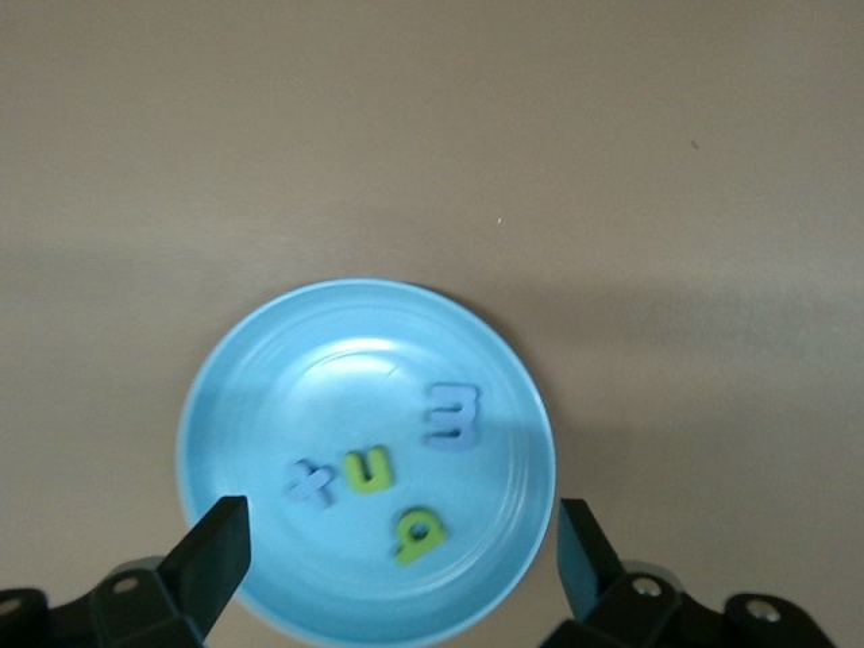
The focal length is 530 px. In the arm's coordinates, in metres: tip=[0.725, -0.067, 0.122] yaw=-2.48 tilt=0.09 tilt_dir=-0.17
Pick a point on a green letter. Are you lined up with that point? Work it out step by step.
Green letter: pixel (420, 533)
Where the gripper would land: (432, 438)
Error right in the image: about -0.008 m
Error up in the image: about -0.054 m
Image right, in the arm's axes = (cos(yaw), sin(yaw)) = (cos(-2.48), sin(-2.48)) = (-0.789, -0.614)
Image up, in the arm's axes = (-sin(yaw), cos(yaw)) = (0.614, -0.789)
Move = error right * image right + error up * image up = -0.008 * (-0.789, -0.614) + (-0.054) * (0.614, -0.789) = (-0.027, 0.048) m
Target = tip + move = (0.725, -0.067) + (-0.027, 0.048) = (0.698, -0.019) m
Length of the move = sqrt((-0.027)^2 + 0.048^2) = 0.055 m
Lined up (within 0.02 m)? 0.055 >= 0.02, so no
